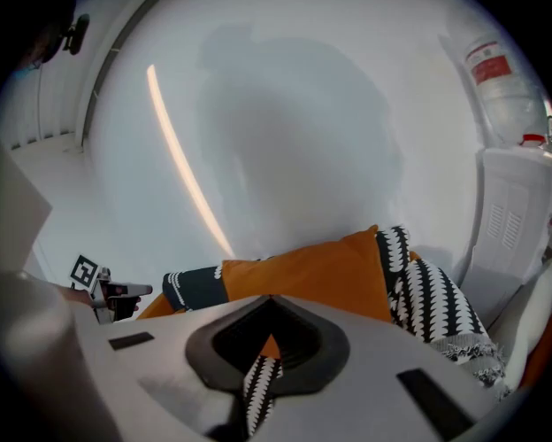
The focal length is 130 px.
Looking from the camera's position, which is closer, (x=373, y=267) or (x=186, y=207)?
(x=373, y=267)

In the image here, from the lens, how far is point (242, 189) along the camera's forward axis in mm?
441

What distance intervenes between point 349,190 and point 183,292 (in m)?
1.092

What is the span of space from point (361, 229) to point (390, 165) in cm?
21.3

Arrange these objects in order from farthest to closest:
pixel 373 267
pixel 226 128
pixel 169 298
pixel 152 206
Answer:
pixel 169 298 > pixel 152 206 > pixel 226 128 > pixel 373 267

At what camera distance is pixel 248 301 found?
0.092 meters

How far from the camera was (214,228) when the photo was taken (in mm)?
544

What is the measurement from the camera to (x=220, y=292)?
1.918 ft

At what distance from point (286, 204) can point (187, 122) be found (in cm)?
48.4

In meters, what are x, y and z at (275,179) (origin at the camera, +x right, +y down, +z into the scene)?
(-0.001, -0.127, 0.401)

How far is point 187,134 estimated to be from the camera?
15.89 inches

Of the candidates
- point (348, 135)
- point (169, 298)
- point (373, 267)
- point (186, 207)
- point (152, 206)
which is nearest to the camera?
point (373, 267)

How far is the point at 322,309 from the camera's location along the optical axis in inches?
3.04

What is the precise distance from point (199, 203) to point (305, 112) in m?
0.501

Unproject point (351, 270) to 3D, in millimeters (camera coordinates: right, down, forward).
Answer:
(164, 106, 257)

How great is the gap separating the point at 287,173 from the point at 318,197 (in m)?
0.116

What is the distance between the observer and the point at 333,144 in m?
0.322

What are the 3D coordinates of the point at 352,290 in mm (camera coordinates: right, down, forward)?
(161, 146, 240)

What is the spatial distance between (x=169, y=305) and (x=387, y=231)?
4.819 ft

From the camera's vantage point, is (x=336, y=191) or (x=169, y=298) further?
(x=169, y=298)

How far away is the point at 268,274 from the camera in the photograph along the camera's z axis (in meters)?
0.343

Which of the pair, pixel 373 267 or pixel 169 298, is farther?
pixel 169 298

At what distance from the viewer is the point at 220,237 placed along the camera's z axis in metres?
0.555
